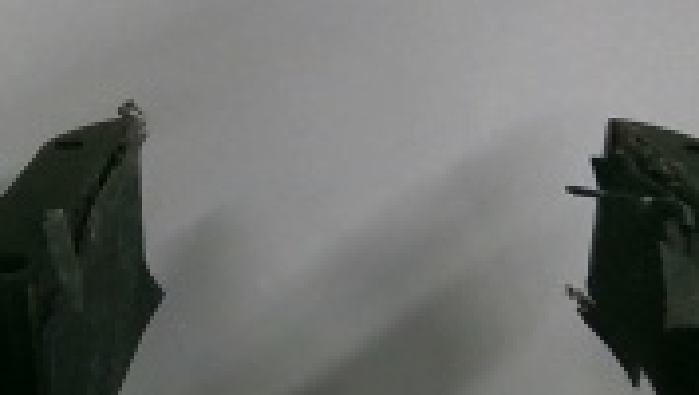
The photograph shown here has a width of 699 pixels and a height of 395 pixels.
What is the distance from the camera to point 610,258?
97mm

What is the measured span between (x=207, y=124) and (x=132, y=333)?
34 mm

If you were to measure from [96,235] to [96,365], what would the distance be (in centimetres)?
1.2

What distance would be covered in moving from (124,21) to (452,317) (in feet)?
0.216

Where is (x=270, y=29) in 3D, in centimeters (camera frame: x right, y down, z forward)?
(-1.3, -2.7, 13.4)

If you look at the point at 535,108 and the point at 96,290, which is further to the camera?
the point at 535,108

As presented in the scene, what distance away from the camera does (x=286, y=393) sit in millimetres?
115

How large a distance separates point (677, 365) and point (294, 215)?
0.184 ft

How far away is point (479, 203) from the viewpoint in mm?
132

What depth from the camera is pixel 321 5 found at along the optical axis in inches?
5.42

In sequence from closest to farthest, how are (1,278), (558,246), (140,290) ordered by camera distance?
(1,278), (140,290), (558,246)

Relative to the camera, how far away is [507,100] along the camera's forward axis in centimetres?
14.0

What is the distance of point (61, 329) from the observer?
7.0 cm

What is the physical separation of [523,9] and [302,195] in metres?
0.054

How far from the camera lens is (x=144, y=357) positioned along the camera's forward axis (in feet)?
0.365

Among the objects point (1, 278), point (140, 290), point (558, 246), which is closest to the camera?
point (1, 278)

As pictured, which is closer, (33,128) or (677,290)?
(677,290)

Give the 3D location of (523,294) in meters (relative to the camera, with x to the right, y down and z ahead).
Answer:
(0.025, 0.014, 0.128)

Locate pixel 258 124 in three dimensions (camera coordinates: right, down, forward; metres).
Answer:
(-0.014, -0.011, 0.127)

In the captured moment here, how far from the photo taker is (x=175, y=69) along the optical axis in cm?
12.7

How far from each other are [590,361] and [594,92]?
4.5 centimetres

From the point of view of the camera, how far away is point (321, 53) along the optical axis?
134 millimetres
